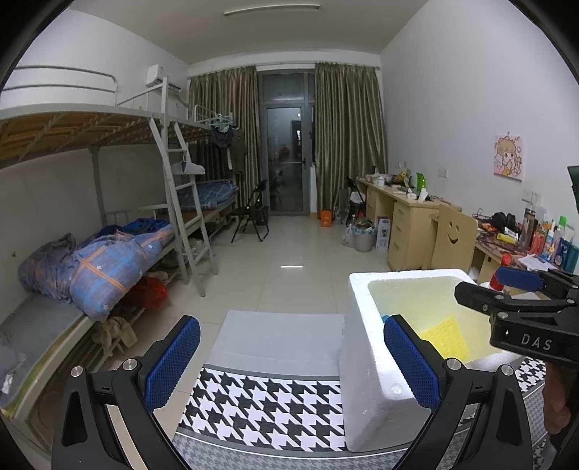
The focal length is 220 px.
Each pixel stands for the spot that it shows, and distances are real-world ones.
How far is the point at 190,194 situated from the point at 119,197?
1.108m

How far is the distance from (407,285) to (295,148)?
3614 mm

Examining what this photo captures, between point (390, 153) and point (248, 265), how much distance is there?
8.884 ft

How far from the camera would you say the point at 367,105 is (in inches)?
113.14

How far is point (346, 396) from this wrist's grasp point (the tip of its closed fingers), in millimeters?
181

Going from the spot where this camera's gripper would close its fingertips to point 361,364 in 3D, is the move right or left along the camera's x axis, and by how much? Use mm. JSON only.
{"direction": "right", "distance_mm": 64}

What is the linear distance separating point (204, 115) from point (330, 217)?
8.718 feet

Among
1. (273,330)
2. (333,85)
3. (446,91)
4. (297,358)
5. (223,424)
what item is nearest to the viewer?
(223,424)

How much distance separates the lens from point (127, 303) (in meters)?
1.293

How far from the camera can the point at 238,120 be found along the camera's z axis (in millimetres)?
3053

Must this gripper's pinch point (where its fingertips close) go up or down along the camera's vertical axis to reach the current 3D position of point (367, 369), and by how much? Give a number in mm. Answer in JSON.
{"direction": "down", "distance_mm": 62}

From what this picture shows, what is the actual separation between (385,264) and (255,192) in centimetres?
165.4

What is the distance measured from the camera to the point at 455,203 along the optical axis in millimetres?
1585

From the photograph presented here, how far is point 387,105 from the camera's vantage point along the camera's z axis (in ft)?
8.990

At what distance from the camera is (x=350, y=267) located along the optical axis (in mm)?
2128

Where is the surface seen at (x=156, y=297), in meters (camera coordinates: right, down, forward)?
(-0.976, 0.330, 1.381)

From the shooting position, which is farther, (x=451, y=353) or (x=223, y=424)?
(x=223, y=424)

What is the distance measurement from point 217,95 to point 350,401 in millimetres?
4065

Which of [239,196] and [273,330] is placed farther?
[239,196]

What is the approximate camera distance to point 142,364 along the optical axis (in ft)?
0.212

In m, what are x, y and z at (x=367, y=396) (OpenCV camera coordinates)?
(0.062, 0.118, 0.147)

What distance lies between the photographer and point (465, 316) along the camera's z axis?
0.688 ft

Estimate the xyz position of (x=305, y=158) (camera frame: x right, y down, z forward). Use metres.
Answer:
(0.246, -1.538, 3.441)

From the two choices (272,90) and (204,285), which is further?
(272,90)

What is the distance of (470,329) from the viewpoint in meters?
0.196

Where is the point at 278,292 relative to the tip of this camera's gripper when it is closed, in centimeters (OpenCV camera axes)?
(-10.3, 29.0, 163.7)

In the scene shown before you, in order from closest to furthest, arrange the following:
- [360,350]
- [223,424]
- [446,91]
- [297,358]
1. [360,350]
2. [223,424]
3. [297,358]
4. [446,91]
